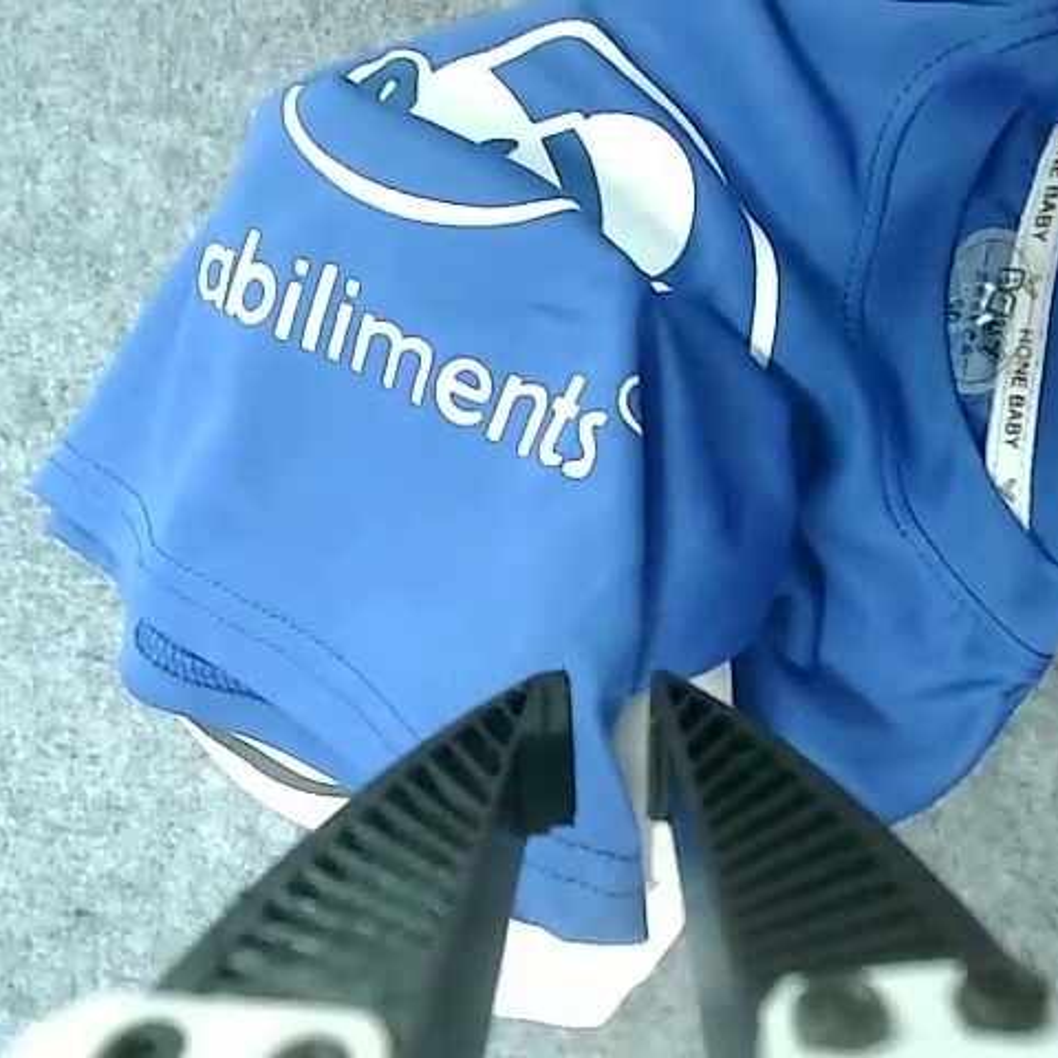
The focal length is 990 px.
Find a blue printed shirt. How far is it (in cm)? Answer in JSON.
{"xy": [435, 508], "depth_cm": 21.4}
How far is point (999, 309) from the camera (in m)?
0.232
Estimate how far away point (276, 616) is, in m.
0.223
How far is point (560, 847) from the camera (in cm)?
17.3
